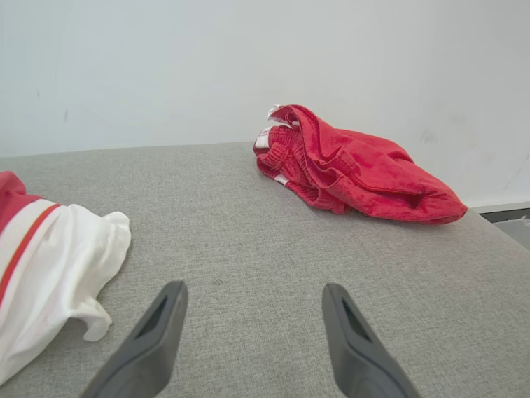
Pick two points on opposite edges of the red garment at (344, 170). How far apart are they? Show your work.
Actual span ≈ 20.8 cm
Edges: (259, 137), (461, 217)
Span in the image = sqrt((461 - 259)^2 + (217 - 137)^2) = 217 px
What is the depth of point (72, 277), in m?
0.17
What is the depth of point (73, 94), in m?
0.56
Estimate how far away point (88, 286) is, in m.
0.19
